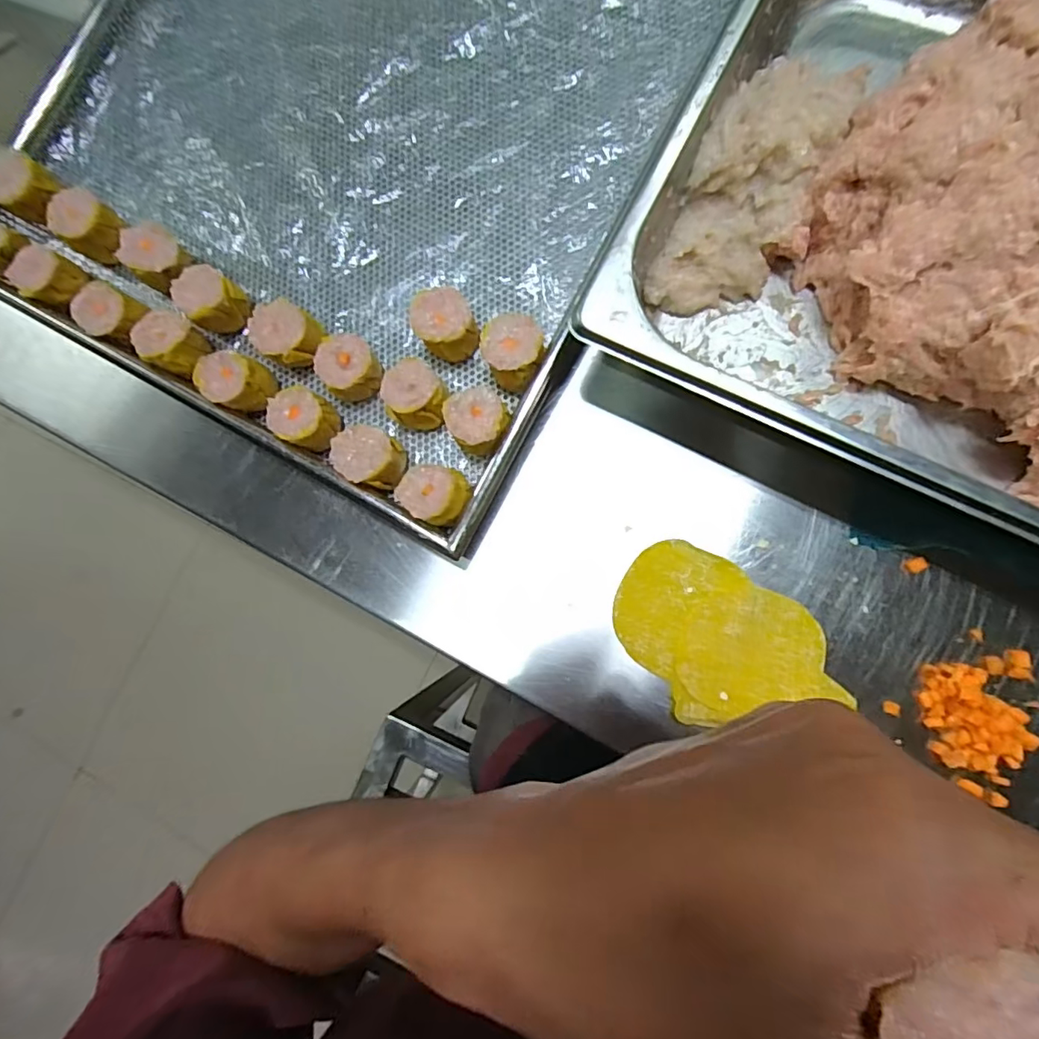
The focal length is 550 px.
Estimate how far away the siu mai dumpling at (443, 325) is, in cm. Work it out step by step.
Edge pixels: (447, 286), (447, 363)
Physical span: about 4.7 cm
Span in the image = 363 - 286 = 77 px
Depth = focal length * physical span / span in the image = 550 * 4.7 / 77 = 33.6 cm
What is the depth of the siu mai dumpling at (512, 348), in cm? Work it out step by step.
Edge pixels: (512, 313), (512, 394)
Physical span: about 4.8 cm
Span in the image = 394 - 313 = 81 px
Depth = focal length * physical span / span in the image = 550 * 4.8 / 81 = 32.6 cm
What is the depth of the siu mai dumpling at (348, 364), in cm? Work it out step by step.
Edge pixels: (313, 368), (382, 368)
Physical span: about 4.3 cm
Span in the image = 382 - 313 = 69 px
Depth = focal length * physical span / span in the image = 550 * 4.3 / 69 = 34.3 cm
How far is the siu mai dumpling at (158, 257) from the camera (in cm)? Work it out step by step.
Edge pixels: (122, 230), (178, 276)
Physical span: about 4.7 cm
Span in the image = sqrt((178 - 122)^2 + (276 - 230)^2) = 72 px
Depth = focal length * physical span / span in the image = 550 * 4.7 / 72 = 35.9 cm
